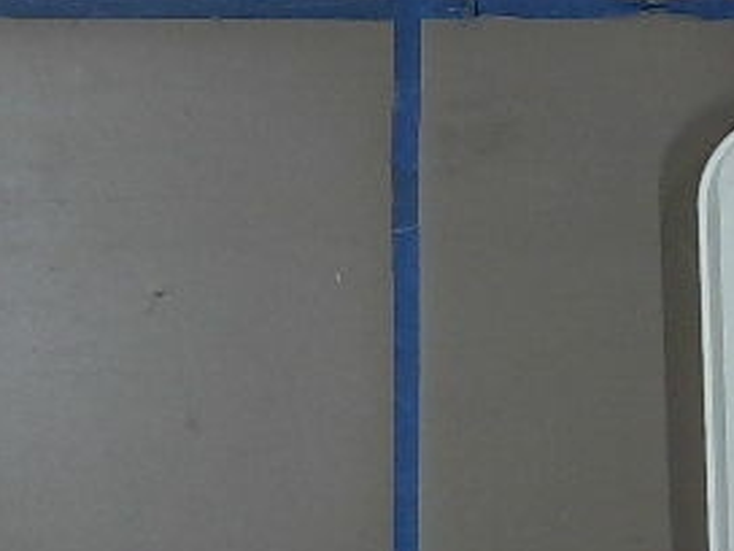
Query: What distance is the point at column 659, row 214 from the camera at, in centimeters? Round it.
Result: 47 cm.
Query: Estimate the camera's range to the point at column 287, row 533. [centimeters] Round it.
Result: 51 cm.
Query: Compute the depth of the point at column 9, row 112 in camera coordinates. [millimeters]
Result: 470 mm.
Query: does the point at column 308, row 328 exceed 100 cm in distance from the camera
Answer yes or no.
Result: No.
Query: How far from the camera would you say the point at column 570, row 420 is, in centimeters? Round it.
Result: 49 cm.
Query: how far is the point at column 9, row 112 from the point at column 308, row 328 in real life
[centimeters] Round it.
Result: 13 cm.
